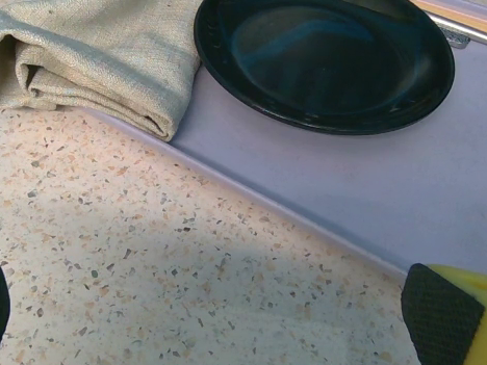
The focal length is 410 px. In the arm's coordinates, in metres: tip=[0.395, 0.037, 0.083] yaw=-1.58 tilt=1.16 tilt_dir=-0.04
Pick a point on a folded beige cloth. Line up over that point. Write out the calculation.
Folded beige cloth: pixel (125, 6)
Where the gripper would land: (193, 358)
Offset right in the image: about -0.042 m
Offset up in the image: about 0.179 m
Image right, in the arm's axes = (cos(yaw), sin(yaw)) = (cos(-1.58), sin(-1.58)) = (-0.009, -1.000)
Image up, in the arm's axes = (-sin(yaw), cos(yaw)) = (1.000, -0.009)
Move = offset right * image right + offset up * image up = -0.042 * (-0.009, -1.000) + 0.179 * (1.000, -0.009) = (0.179, 0.040) m
Target = tip + move = (0.395, 0.037) + (0.179, 0.040) = (0.574, 0.077) m
Length of the move = sqrt(0.179^2 + 0.040^2) = 0.183 m
Already lined up (within 0.02 m)? 0.183 >= 0.02, so no
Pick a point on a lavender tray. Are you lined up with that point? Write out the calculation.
Lavender tray: pixel (406, 194)
Where the gripper would land: (193, 358)
Offset right in the image: about 0.102 m
Offset up in the image: about 0.070 m
Image right, in the arm's axes = (cos(yaw), sin(yaw)) = (cos(-1.58), sin(-1.58)) = (-0.009, -1.000)
Image up, in the arm's axes = (-sin(yaw), cos(yaw)) = (1.000, -0.009)
Move = offset right * image right + offset up * image up = 0.102 * (-0.009, -1.000) + 0.070 * (1.000, -0.009) = (0.069, -0.103) m
Target = tip + move = (0.395, 0.037) + (0.069, -0.103) = (0.464, -0.066) m
Length of the move = sqrt(0.069^2 + (-0.103)^2) = 0.124 m
Lined up (within 0.02 m)? 0.124 >= 0.02, so no
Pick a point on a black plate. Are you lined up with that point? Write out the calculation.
Black plate: pixel (323, 49)
Where the gripper would land: (193, 358)
Offset right in the image: about 0.077 m
Offset up in the image: about 0.166 m
Image right, in the arm's axes = (cos(yaw), sin(yaw)) = (cos(-1.58), sin(-1.58)) = (-0.009, -1.000)
Image up, in the arm's axes = (-sin(yaw), cos(yaw)) = (1.000, -0.009)
Move = offset right * image right + offset up * image up = 0.077 * (-0.009, -1.000) + 0.166 * (1.000, -0.009) = (0.165, -0.078) m
Target = tip + move = (0.395, 0.037) + (0.165, -0.078) = (0.560, -0.041) m
Length of the move = sqrt(0.165^2 + (-0.078)^2) = 0.183 m
Lined up (within 0.02 m)? 0.183 >= 0.02, so no
